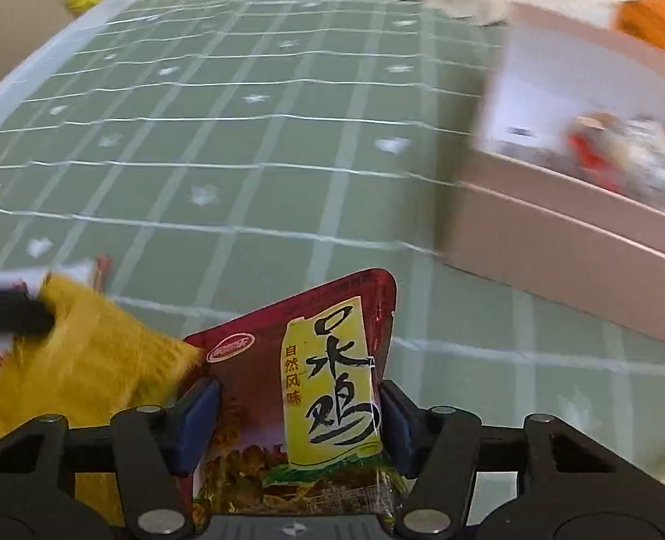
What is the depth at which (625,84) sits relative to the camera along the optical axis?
26.3 centimetres

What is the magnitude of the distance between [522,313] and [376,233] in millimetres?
80

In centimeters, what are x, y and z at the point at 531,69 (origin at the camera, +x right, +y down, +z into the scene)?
(15.1, -14.9, 28.9)

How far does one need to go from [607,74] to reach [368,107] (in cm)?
18.6

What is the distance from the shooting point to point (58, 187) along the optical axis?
0.259 m

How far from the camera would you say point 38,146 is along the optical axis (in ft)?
0.969

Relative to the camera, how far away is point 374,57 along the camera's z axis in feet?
1.101

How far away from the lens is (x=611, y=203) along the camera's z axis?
14.9 cm

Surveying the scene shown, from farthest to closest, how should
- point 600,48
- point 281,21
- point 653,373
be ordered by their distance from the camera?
point 281,21 > point 600,48 > point 653,373

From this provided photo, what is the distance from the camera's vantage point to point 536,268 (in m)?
0.190

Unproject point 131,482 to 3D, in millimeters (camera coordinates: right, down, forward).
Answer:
(-32, 34, 61)

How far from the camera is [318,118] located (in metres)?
0.283

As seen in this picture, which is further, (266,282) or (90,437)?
(266,282)

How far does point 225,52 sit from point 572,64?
28.7 cm

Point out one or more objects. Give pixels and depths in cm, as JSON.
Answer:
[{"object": "red packet", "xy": [312, 394], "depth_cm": 12.0}, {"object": "green tablecloth", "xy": [228, 165], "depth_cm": 25.8}]

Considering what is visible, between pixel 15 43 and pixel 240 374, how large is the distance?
1272 millimetres

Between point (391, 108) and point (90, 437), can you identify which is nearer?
point (90, 437)

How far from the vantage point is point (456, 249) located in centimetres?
20.3
